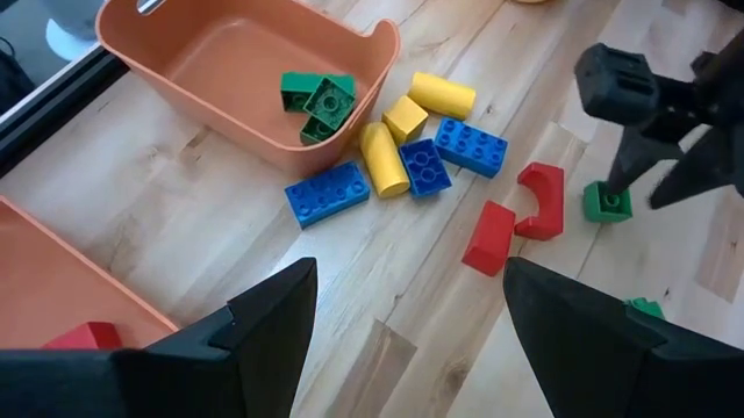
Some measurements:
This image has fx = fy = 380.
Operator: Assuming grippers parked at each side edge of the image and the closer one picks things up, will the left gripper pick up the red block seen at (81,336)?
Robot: yes
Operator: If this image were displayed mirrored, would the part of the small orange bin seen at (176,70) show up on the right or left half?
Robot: right
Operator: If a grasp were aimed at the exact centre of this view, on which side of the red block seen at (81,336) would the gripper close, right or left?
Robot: right
